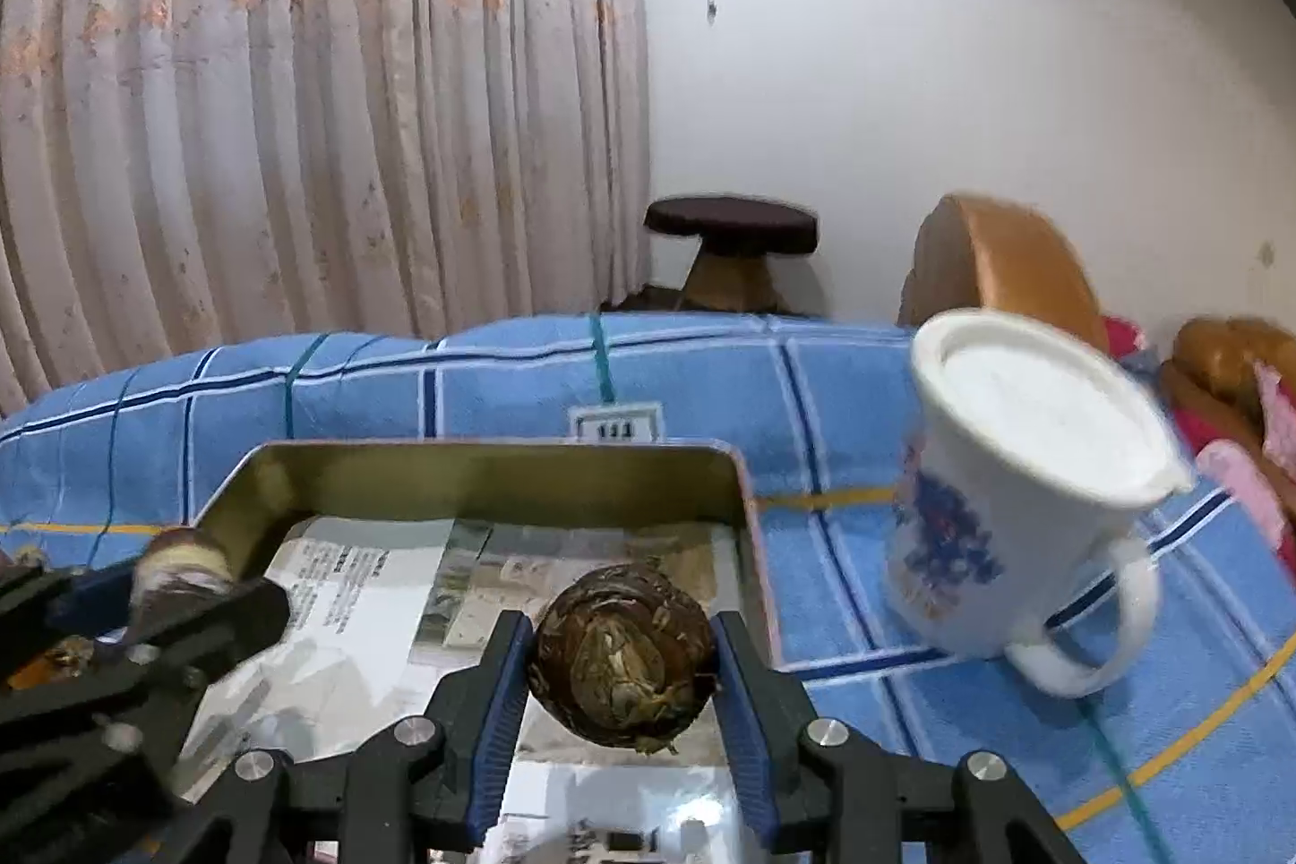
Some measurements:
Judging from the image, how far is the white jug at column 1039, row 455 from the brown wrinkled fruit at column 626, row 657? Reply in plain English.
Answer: Between the white jug at column 1039, row 455 and the brown wrinkled fruit at column 626, row 657, the distance is 11.4 centimetres.
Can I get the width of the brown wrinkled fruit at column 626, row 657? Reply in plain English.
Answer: The real-world width of the brown wrinkled fruit at column 626, row 657 is close to 3.7 centimetres.
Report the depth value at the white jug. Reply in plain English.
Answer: The z-distance from the camera to the white jug is 10.9 centimetres.
